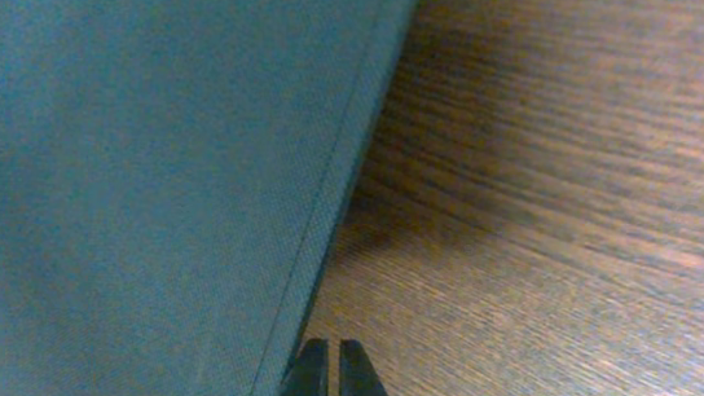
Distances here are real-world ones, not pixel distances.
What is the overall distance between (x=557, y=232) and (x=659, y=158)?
0.111ft

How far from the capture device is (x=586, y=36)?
13.3cm

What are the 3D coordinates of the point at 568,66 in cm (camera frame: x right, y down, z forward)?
(6.8, -4.1, 13.5)

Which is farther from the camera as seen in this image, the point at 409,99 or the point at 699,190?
the point at 409,99

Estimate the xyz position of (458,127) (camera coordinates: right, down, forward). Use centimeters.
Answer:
(3.7, -2.4, 14.8)

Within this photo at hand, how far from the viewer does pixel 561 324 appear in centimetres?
12.9

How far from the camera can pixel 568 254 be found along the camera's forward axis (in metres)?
0.13

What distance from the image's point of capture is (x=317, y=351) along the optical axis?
83 millimetres

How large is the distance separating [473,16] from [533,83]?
3.3 cm

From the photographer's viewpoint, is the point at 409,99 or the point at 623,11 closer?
the point at 623,11

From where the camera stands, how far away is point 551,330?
13.0 centimetres

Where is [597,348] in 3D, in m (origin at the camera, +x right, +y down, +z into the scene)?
(0.072, 0.044, 0.125)

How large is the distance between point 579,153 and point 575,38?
0.120 ft

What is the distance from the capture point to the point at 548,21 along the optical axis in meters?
0.14

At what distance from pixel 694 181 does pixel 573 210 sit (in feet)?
0.10

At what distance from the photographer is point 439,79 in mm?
153

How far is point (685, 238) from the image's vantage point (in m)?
0.12

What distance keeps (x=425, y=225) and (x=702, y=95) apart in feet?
0.28

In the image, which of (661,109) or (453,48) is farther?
(453,48)

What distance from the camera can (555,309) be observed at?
0.13m
